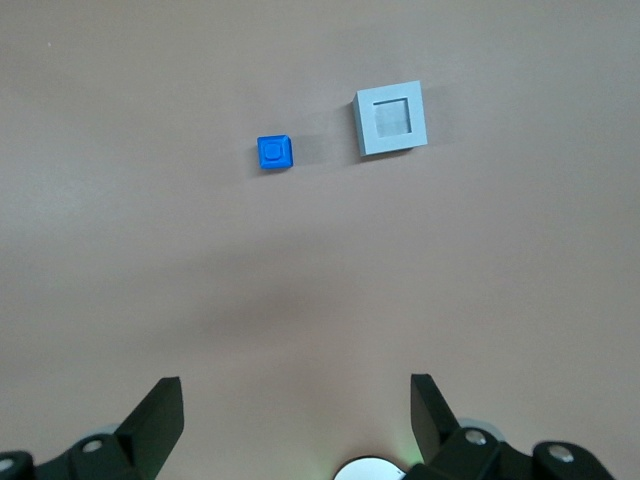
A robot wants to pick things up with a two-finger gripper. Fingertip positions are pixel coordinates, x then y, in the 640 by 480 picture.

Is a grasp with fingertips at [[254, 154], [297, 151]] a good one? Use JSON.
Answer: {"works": true}

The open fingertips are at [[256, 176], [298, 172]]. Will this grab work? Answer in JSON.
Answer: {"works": false, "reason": "slips"}

